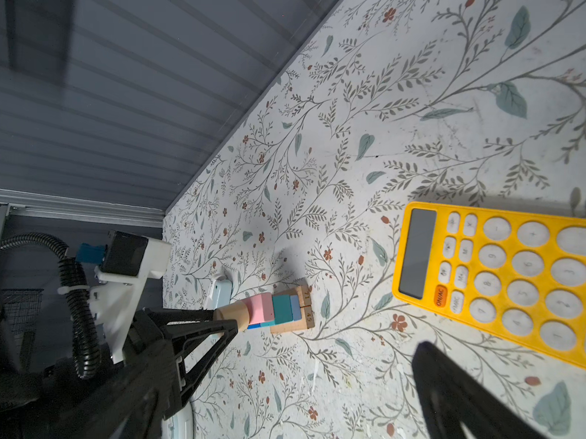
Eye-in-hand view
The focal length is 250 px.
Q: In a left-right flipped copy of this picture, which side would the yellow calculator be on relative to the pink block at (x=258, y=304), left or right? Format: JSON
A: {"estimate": "left"}
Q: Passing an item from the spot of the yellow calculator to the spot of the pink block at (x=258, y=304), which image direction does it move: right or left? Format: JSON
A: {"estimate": "left"}
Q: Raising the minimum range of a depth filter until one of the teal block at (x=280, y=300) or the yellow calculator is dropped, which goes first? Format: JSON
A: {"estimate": "the yellow calculator"}
